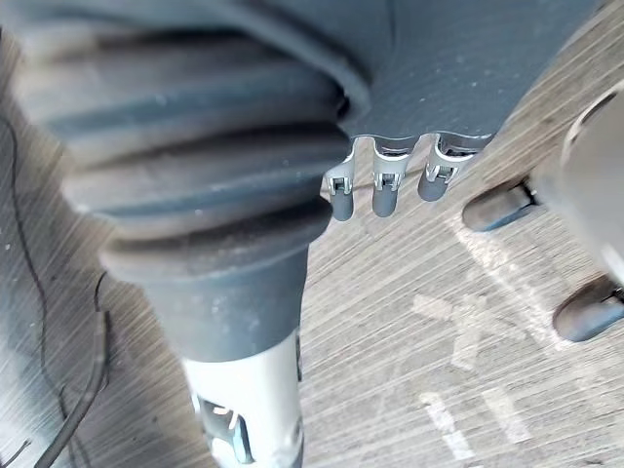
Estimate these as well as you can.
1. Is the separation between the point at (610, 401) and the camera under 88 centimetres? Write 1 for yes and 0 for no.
1
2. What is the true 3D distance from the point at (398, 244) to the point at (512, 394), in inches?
approx 14.9 inches
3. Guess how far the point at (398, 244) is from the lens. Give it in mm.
615 millimetres or so.
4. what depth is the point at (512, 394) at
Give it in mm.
It's 591 millimetres away.
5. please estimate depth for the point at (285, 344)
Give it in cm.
That's 6.5 centimetres.
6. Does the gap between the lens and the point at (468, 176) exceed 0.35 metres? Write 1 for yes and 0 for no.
1
